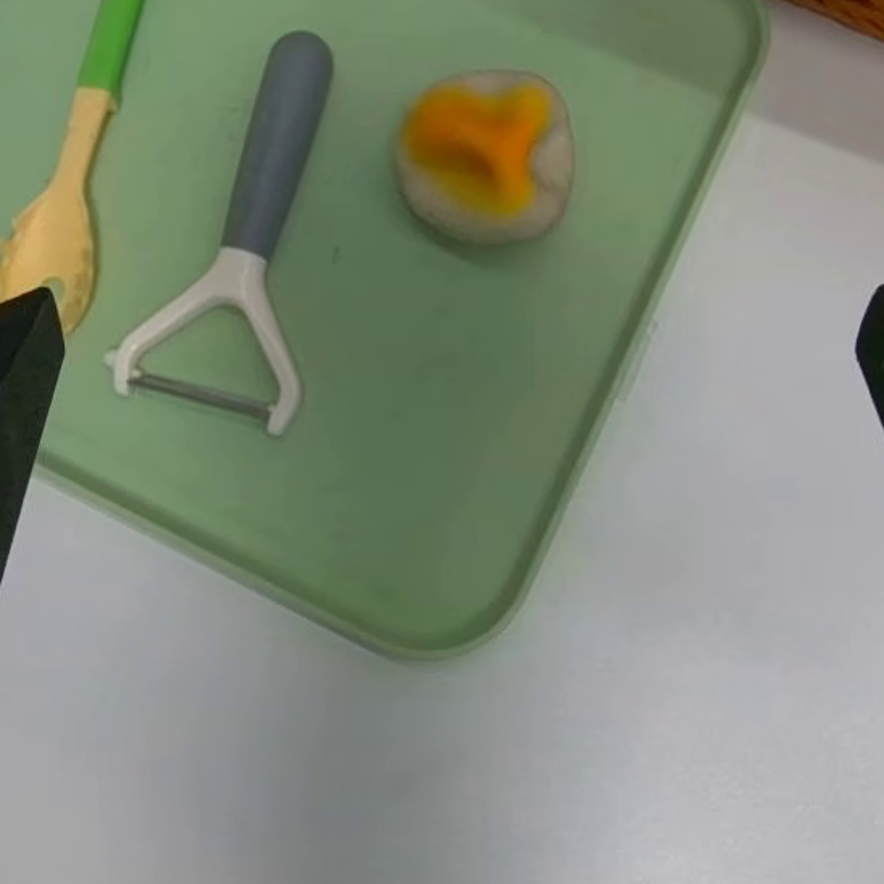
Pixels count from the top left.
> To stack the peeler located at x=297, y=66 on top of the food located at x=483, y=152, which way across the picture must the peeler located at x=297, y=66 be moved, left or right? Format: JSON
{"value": "right"}
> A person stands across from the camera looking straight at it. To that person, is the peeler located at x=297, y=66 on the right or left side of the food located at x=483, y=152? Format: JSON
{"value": "right"}
